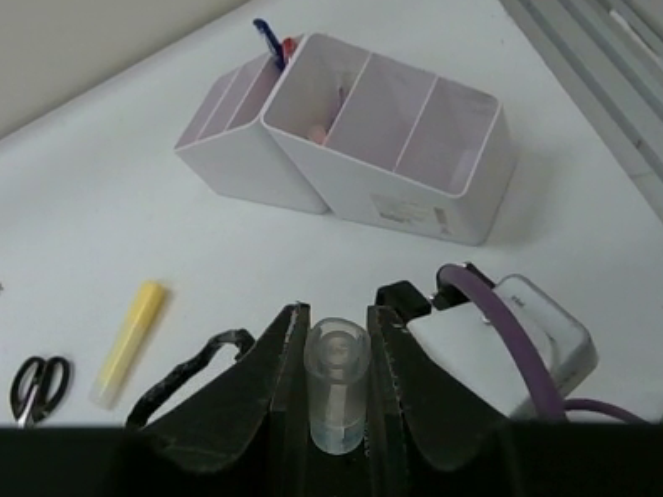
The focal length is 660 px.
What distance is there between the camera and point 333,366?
0.128 meters

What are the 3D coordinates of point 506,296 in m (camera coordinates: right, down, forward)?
(0.064, 0.017, 0.244)

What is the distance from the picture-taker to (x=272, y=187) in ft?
1.903

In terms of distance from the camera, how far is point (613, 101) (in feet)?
1.810

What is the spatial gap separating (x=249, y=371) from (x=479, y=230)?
417 mm

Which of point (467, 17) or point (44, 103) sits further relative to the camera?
point (44, 103)

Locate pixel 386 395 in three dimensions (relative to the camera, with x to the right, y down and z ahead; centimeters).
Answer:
(0.8, 2.0, 9.3)

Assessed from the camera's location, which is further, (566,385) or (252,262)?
(252,262)

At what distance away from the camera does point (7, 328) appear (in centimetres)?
68.6

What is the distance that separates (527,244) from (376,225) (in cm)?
12.7

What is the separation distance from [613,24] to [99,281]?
554 mm

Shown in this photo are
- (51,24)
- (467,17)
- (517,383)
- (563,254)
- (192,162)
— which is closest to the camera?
(517,383)

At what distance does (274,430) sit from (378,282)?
45.6 centimetres

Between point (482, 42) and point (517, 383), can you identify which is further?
point (482, 42)

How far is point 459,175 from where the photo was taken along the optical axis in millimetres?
509

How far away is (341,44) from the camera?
1.673 ft

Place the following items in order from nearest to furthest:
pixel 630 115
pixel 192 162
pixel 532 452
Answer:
pixel 532 452 < pixel 630 115 < pixel 192 162

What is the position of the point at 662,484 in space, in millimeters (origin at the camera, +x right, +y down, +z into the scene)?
(16, 11, 32)

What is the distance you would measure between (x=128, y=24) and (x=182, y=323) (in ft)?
1.359

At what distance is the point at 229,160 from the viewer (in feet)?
1.849

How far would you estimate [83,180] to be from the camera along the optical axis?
2.498ft

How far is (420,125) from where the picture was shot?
18.96 inches

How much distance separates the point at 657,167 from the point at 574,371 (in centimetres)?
33.3
